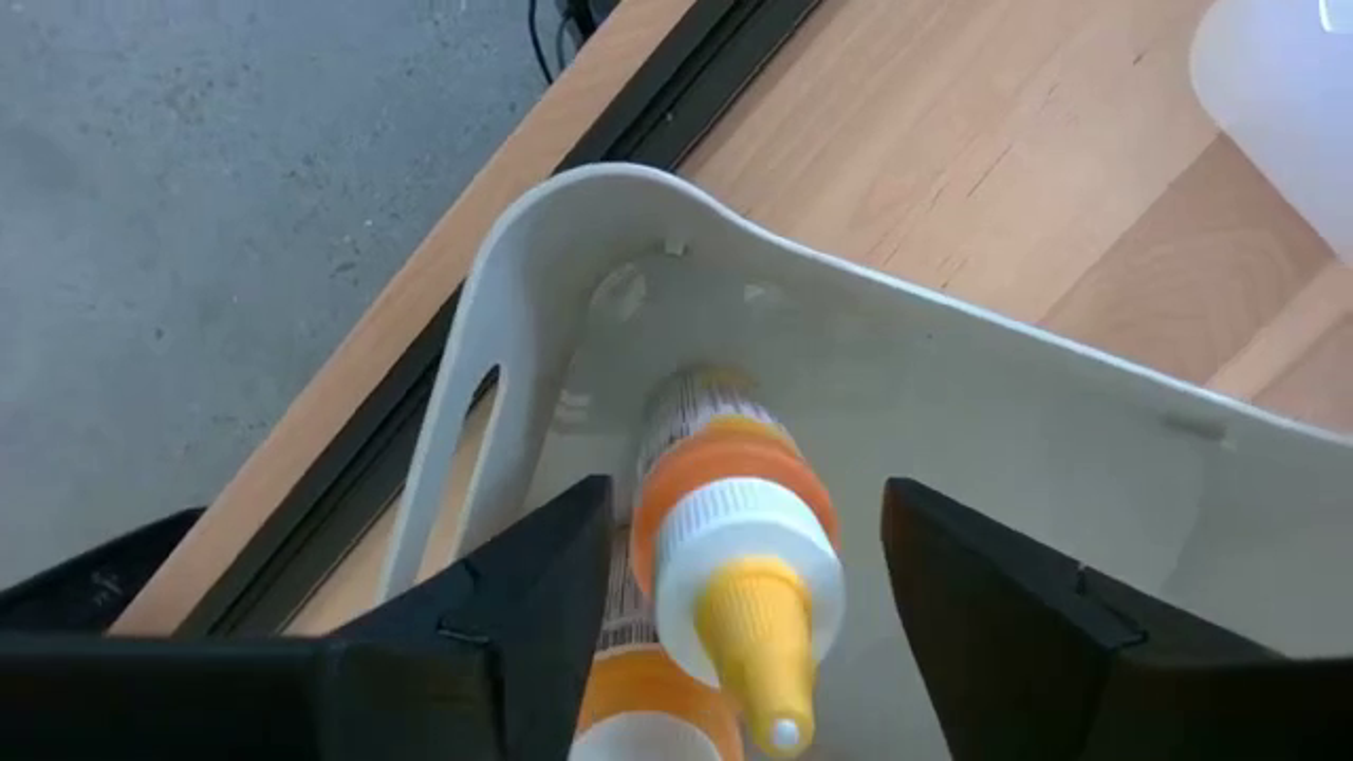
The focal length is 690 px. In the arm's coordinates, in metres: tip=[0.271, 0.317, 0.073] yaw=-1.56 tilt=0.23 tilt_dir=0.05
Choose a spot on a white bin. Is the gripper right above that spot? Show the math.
White bin: pixel (1187, 489)
Going straight down, the gripper lands at: (746, 506)
Offset right in the picture ≈ 0.128 m
Offset up in the picture ≈ -0.018 m (as if seen from straight overhead; perspective puts the point's pixel above the landing spot)
Picture right, in the arm's axes = (cos(yaw), sin(yaw)) = (cos(-1.56), sin(-1.56)) = (0.011, -1.000)
Picture up, in the arm's axes = (-sin(yaw), cos(yaw)) = (1.000, 0.011)
Move = offset right × picture right + offset up × picture up = 0.128 × (0.011, -1.000) + (-0.018) × (1.000, 0.011) = (-0.017, -0.128) m
Target = tip + move = (0.271, 0.317) + (-0.017, -0.128) = (0.254, 0.189) m
Distance to move = √((-0.017)² + (-0.128)²) = 0.129 m
Lined up (within 0.02 m)? 0.129 ≥ 0.02, so no
